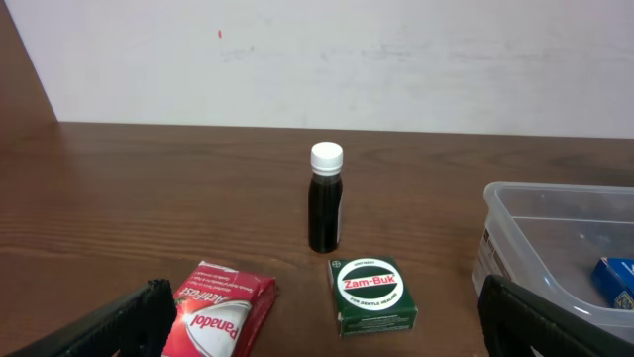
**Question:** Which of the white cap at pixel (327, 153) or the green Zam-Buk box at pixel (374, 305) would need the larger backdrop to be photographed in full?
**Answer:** the green Zam-Buk box

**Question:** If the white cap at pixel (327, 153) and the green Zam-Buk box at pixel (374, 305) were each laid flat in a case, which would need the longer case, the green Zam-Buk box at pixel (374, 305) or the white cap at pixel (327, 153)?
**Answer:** the green Zam-Buk box

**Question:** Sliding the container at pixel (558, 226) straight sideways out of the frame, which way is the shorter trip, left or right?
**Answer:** right

